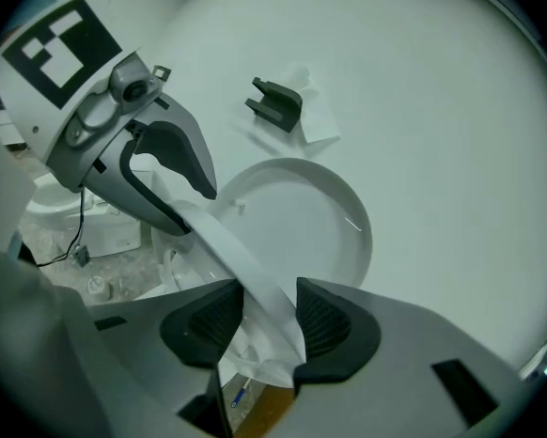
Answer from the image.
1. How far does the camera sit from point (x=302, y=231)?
Around 28.8 cm.
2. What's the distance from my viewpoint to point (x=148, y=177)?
Around 52.8 cm.
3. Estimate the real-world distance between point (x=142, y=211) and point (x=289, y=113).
Around 47.2 cm.
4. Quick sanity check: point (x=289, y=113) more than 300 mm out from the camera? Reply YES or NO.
YES.
